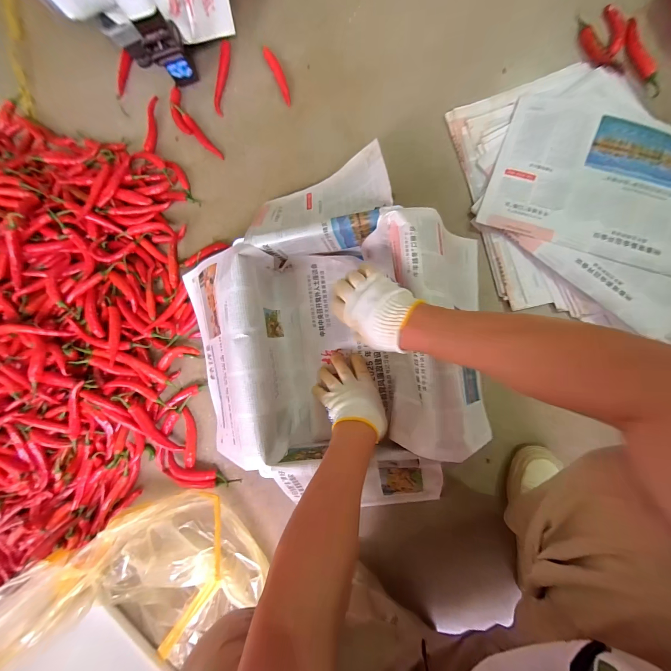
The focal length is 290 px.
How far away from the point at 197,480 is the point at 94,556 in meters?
0.220

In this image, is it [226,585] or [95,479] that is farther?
[95,479]

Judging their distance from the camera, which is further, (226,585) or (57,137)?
(57,137)

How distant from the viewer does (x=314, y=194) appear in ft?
1.963

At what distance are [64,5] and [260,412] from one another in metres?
0.928

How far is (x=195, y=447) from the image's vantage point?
65.0 centimetres

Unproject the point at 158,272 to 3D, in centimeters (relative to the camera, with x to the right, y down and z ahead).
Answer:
(-39.7, -14.0, 66.1)

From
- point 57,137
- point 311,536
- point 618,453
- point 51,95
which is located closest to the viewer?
point 618,453

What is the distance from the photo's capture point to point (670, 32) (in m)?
0.545

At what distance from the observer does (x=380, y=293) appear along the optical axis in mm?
414

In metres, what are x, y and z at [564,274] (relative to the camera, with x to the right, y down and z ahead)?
(0.416, -0.111, 0.535)

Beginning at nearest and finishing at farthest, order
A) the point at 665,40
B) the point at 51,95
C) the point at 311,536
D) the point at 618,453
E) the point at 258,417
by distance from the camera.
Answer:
the point at 618,453 → the point at 311,536 → the point at 258,417 → the point at 665,40 → the point at 51,95

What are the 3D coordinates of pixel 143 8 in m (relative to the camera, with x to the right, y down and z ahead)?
(-0.347, -0.591, 0.532)

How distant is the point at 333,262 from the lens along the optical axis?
0.595 m

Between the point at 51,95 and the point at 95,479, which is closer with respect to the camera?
the point at 95,479

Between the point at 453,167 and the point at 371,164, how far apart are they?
18.6 cm

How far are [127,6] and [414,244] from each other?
2.192 feet

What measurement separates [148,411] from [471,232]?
777 mm

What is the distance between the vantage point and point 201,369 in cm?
66.4

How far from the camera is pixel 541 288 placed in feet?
1.793

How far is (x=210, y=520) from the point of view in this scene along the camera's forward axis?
22.94 inches

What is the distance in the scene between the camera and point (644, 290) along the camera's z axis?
0.500 m

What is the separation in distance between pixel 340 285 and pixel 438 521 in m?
0.500
